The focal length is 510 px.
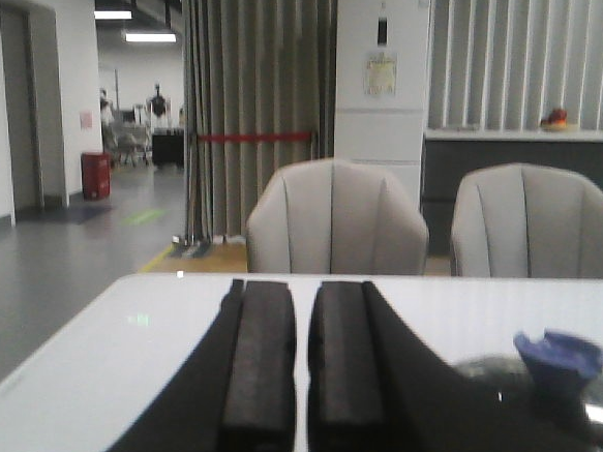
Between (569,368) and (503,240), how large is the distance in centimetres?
105.6

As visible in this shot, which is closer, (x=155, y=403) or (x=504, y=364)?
(x=155, y=403)

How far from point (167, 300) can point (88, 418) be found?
0.946ft

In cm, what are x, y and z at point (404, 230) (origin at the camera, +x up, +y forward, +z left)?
(-1.0, 128.5, -26.2)

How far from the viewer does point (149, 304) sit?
767 millimetres

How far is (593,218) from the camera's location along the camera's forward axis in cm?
128.8

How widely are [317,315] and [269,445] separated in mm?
33

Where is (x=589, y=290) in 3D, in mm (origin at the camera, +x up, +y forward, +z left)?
(-109, 882, -493)

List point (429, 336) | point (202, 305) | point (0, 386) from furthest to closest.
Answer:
point (202, 305) → point (429, 336) → point (0, 386)

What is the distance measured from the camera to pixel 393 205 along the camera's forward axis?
1.312 m

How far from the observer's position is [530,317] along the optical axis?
0.768 meters

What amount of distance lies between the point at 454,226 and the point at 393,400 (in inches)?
48.58

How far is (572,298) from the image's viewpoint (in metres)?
0.842

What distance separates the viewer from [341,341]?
9.9 centimetres

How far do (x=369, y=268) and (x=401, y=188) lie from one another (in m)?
0.228

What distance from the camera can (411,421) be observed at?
0.077m

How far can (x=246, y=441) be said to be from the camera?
3.12 inches

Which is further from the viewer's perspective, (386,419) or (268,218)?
(268,218)

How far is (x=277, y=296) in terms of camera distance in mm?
111

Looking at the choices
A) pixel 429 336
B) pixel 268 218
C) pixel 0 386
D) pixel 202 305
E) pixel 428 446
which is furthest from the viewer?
pixel 268 218

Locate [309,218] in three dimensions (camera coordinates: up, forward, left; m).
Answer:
(0.019, 1.351, -0.022)

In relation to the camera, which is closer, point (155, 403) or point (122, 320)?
point (155, 403)

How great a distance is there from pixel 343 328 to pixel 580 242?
1.393m
